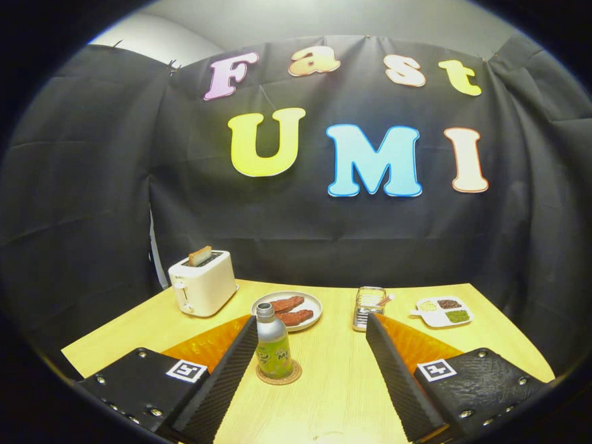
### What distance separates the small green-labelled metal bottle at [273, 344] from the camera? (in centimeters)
Roughly 28.0 centimeters.

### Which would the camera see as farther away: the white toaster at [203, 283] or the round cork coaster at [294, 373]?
It would be the white toaster.

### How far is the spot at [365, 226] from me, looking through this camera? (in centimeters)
Roughly 73.8 centimeters.

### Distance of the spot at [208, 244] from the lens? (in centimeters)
It's about 94.2 centimeters away.

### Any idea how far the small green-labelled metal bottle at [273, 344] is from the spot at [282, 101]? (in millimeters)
Just about 916 millimeters.

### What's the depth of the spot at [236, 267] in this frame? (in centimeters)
It's 91.0 centimeters away.

